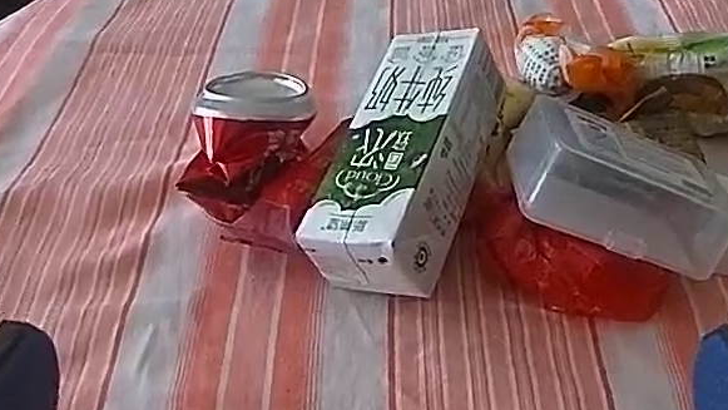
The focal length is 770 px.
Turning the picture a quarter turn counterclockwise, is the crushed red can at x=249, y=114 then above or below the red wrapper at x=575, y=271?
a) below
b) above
a)
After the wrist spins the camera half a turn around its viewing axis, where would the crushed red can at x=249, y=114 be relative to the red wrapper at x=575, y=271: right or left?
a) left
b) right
b)
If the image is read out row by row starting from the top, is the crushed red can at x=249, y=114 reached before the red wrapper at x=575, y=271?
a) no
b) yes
b)
